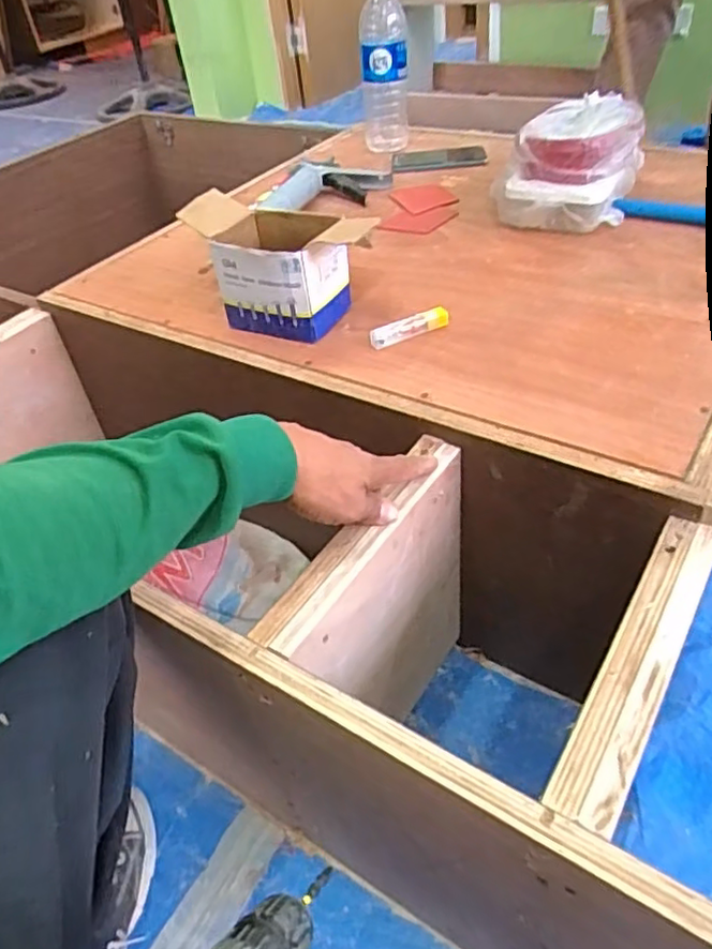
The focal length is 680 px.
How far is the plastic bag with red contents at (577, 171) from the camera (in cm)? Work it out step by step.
Edges: (507, 164), (642, 164)
Physical size ≈ 18.1 cm
Size in pixels = 642 - 507 = 135 px
Distance = focal length * physical size / size in pixels = 680 * 18.1 / 135 = 91.2 cm
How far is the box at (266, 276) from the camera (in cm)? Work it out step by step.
Edges: (177, 213), (364, 245)
Physical size ≈ 21.2 cm
Size in pixels = sqrt((364 - 177)^2 + (245 - 213)^2) = 190 px
Distance = focal length * physical size / size in pixels = 680 * 21.2 / 190 = 75.9 cm
